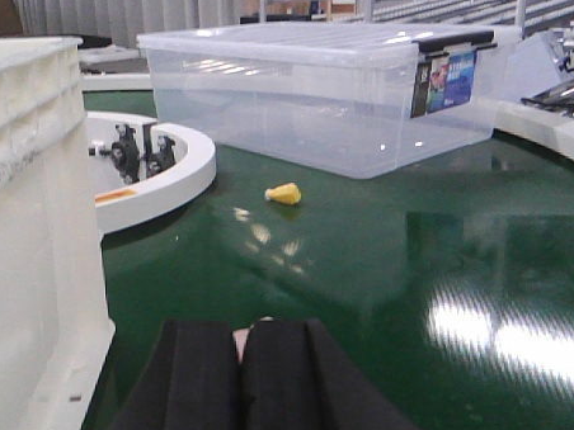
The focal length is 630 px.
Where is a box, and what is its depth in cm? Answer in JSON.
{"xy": [323, 95], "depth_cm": 83.9}
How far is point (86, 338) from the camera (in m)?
0.451
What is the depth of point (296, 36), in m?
1.117
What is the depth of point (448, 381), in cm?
41.6
